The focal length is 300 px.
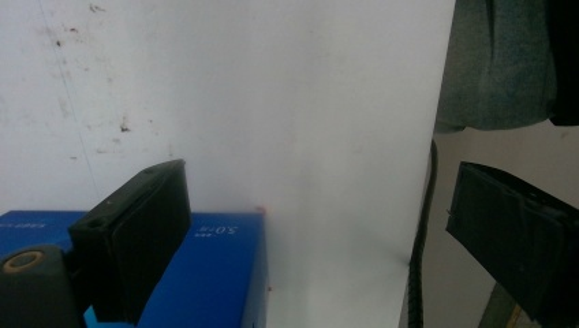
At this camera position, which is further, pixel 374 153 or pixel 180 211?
pixel 374 153

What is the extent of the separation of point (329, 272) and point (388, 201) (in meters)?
0.095

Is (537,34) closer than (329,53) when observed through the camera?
No

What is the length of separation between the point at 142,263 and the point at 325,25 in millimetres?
200

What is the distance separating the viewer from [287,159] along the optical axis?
25.5 cm

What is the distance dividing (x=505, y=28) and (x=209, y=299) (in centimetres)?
38.5

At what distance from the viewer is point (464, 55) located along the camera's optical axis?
0.329 meters

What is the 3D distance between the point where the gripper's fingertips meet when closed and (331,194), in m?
0.157

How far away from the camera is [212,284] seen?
0.632 ft

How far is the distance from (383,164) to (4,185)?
34.3cm

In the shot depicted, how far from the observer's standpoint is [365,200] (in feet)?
0.880

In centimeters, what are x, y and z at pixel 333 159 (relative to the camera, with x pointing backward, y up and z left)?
(-25.4, 0.4, -3.8)

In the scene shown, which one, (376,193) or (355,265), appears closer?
(376,193)

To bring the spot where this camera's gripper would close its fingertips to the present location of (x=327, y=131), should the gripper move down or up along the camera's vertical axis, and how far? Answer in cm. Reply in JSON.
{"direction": "up", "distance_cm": 3.4}

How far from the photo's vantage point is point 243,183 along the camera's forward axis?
10.40 inches

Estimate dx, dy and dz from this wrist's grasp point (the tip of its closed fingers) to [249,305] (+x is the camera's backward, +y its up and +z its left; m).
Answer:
(-0.076, -0.083, 0.036)

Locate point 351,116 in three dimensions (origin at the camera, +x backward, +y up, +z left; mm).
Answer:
(-240, 38, -50)

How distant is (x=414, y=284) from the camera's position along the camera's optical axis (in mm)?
290

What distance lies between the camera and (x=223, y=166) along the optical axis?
0.847 ft

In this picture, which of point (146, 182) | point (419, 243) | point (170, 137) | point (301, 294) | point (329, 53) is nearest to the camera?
point (146, 182)

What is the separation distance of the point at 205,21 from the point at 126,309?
0.204m

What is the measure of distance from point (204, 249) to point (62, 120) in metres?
0.163

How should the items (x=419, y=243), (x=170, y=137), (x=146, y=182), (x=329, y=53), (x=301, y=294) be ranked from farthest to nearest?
(x=301, y=294)
(x=419, y=243)
(x=170, y=137)
(x=329, y=53)
(x=146, y=182)

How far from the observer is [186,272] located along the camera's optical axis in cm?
20.3

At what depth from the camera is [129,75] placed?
23.1 centimetres

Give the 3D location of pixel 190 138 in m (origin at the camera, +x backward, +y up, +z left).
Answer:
(-0.250, 0.021, 0.084)

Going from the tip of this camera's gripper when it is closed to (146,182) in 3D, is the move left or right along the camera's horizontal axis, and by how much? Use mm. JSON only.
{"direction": "left", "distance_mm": 49}
